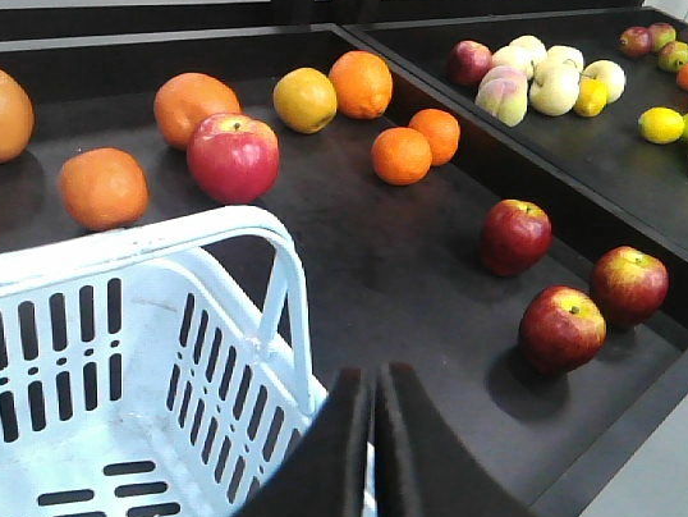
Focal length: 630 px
Question: Suppose the red apple gets flicked horizontally so it crosses the whole picture before leaving. Does it go left or right?
Answer: right

Question: Looking from the camera, on which side of the red apple would you fail to find the smaller orange located at (402, 152), left or right?
Answer: left

Question: Which way, left or right, is the wrong direction to pan the camera to centre the basket located at (146, 393)?
Answer: right

Question: Reading the photo left to right like a line of English text, do you come to the basket located at (146, 393) after or before the photo's centre?
Answer: before

